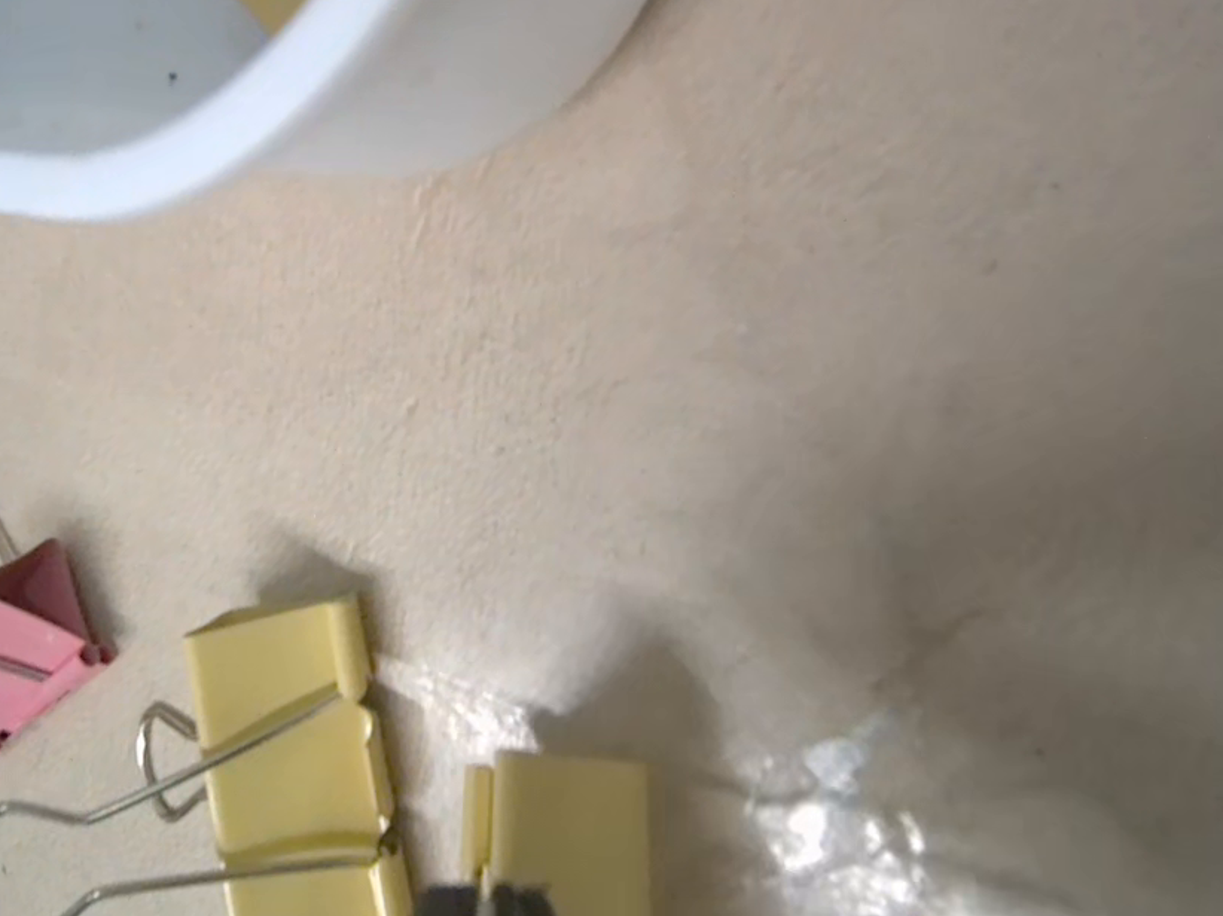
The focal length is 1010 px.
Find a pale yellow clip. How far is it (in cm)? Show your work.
Position in the image: (305, 793)
Edges: (211, 809), (388, 778)
Apparent span = √((388 - 211)² + (809 - 778)²) = 180 px
Real span ≈ 2.7 cm
Distance from the camera = focal length × real span / apparent span = 1010 × 2.7 / 180 = 15.2 cm
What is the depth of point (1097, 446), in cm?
11.0
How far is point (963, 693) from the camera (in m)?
0.12
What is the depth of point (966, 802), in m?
0.12
